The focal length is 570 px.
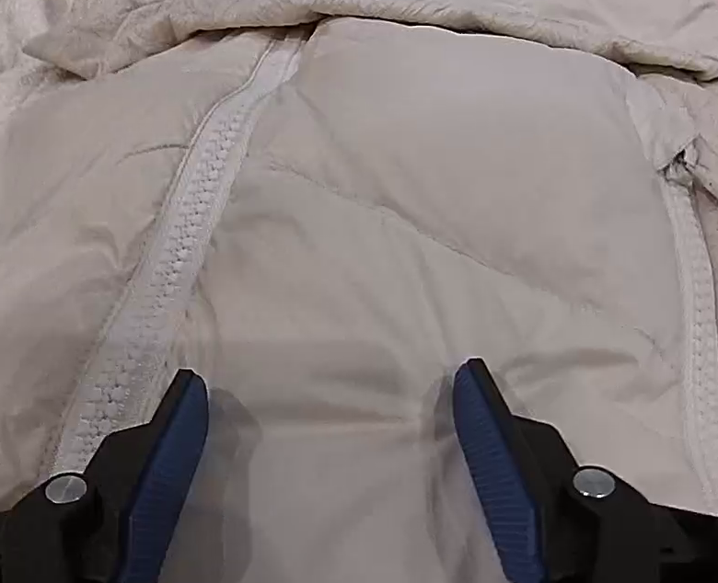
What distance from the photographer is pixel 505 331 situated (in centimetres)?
10.7

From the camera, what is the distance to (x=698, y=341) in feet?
0.358

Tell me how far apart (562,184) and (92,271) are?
0.121 m

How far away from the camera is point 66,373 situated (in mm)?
115

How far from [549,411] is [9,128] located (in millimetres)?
213

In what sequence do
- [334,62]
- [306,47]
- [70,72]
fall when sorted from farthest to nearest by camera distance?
1. [70,72]
2. [306,47]
3. [334,62]

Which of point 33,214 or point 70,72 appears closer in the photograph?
point 33,214

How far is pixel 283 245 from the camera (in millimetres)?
129

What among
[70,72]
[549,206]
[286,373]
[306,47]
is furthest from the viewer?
[70,72]

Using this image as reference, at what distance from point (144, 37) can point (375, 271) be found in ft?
0.687

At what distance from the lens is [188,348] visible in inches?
4.55

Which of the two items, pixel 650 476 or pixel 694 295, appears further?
pixel 694 295

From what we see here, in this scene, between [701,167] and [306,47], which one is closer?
[701,167]

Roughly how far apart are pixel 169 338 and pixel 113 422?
0.022 metres

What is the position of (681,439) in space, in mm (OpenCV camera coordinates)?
(60, 29, 91)

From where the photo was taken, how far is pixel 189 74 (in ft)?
0.661

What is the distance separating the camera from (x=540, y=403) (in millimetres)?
97

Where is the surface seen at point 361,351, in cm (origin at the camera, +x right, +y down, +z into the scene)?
(0.0, 1.1, 10.8)

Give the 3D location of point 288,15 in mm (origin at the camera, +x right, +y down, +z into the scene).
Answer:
(-30, -121, 228)

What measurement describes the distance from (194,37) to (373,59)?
0.372 feet

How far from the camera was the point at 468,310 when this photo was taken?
11.2 centimetres

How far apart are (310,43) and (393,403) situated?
0.546ft

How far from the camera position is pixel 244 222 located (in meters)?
0.138
